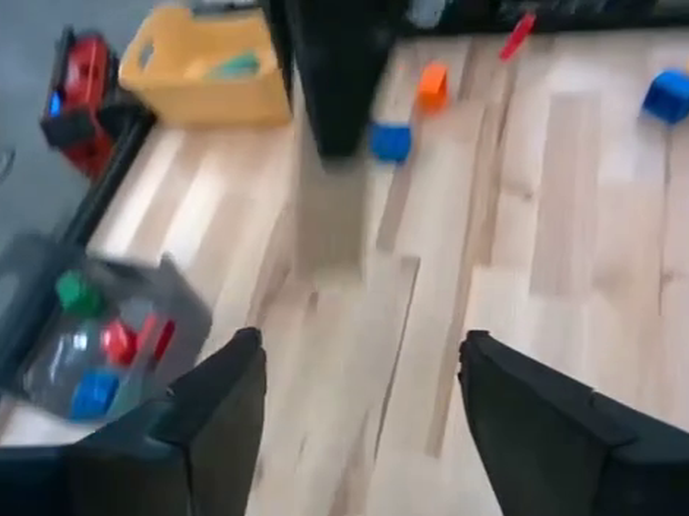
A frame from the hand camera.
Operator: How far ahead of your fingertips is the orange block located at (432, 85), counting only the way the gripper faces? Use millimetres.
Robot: ~399 mm
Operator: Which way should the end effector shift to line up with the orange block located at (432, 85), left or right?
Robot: Right
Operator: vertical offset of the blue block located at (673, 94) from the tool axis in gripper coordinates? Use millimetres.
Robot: Up: 58 mm
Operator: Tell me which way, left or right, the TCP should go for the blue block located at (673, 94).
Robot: Right
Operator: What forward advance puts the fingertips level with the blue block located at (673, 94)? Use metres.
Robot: ~0.315 m
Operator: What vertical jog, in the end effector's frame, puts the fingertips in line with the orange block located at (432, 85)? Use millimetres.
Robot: Up: 65 mm
